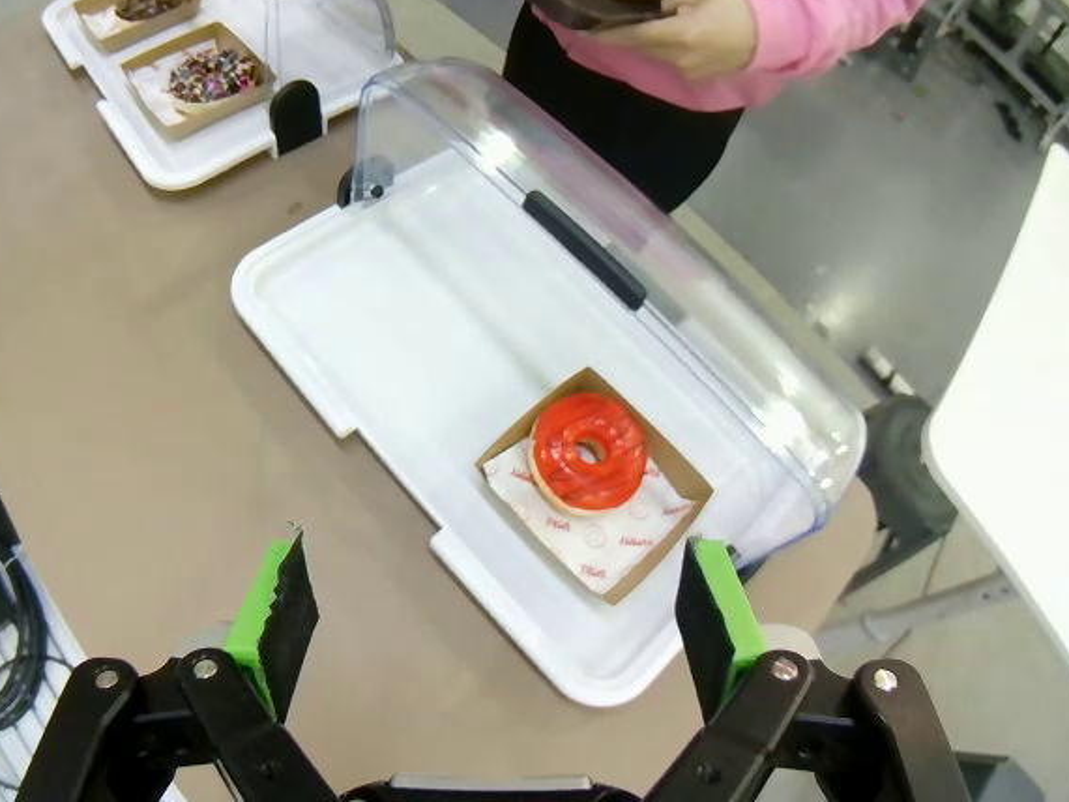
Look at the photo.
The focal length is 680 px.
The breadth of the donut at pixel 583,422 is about 9.0 cm.
